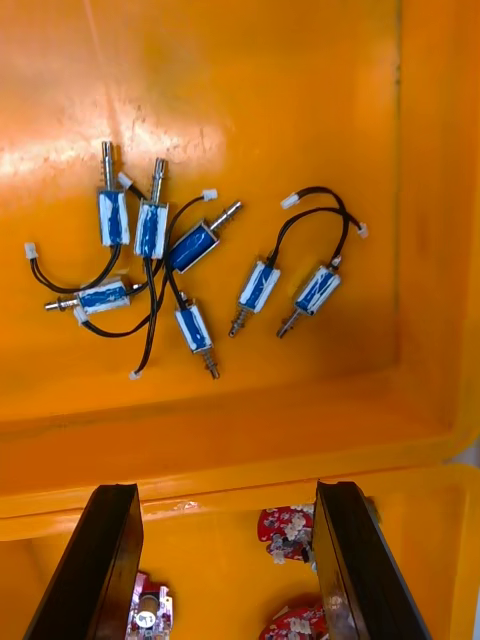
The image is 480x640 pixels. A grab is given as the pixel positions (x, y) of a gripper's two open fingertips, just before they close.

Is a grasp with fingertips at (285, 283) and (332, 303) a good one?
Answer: Yes

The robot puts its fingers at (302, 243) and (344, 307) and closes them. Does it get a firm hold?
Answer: Yes

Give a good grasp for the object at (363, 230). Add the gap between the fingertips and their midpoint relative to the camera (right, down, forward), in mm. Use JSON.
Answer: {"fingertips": [[294, 271], [340, 289]], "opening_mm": 31, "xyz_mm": [52, -18, 236]}

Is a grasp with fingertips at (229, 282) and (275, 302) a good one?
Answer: Yes

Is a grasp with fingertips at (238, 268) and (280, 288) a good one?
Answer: Yes

